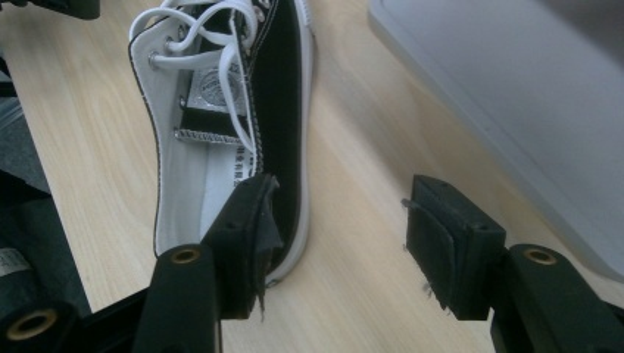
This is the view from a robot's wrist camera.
Prompt: How far is it from the box wall at (515, 111) over to the point at (590, 86)?
Response: 1.7 in

